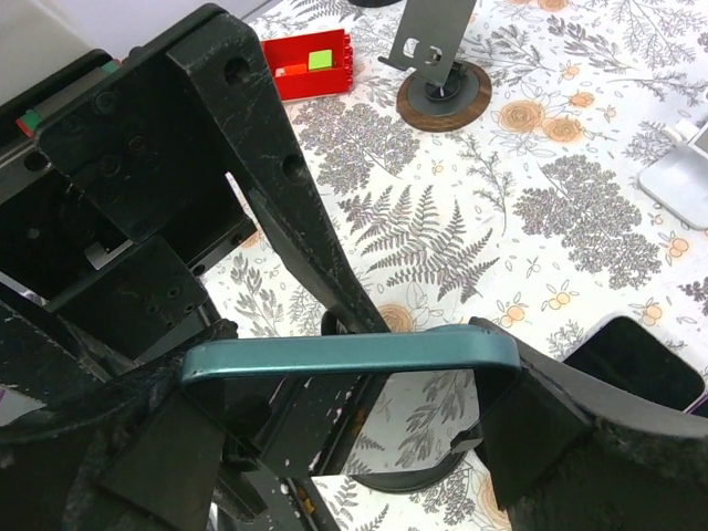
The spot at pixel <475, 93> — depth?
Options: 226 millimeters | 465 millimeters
465 millimeters
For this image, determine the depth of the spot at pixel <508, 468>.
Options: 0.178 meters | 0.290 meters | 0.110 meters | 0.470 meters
0.110 meters
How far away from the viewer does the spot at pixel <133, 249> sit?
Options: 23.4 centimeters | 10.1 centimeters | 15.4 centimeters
15.4 centimeters
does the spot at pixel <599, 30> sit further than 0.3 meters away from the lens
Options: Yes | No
Yes
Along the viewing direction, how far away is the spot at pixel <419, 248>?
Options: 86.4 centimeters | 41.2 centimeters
41.2 centimeters
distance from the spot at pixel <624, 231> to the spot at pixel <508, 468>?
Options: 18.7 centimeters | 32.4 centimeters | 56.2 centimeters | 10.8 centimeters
32.4 centimeters
